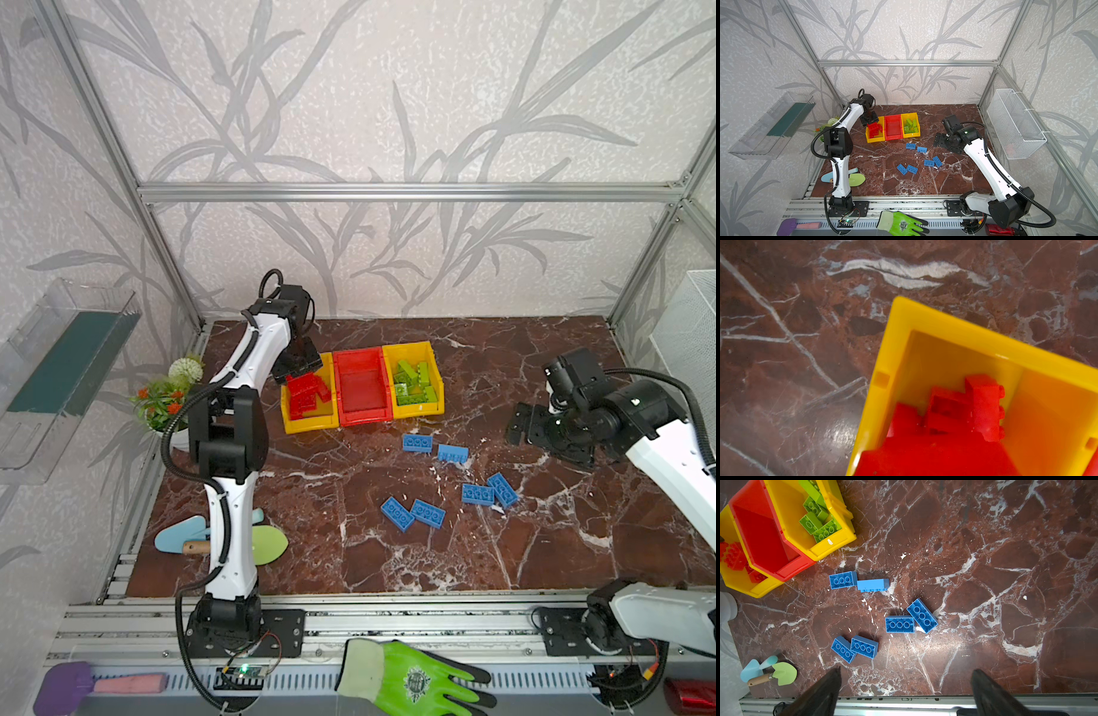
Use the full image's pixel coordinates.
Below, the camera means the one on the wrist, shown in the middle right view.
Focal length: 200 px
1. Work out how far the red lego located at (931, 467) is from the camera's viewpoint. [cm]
About 7.5 cm
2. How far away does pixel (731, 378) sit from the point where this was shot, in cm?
About 18.4 cm
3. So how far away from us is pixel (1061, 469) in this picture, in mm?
About 97 mm
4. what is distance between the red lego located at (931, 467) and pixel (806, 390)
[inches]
About 5.6 in
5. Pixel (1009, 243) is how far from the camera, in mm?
About 146 mm
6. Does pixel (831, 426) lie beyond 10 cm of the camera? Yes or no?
Yes
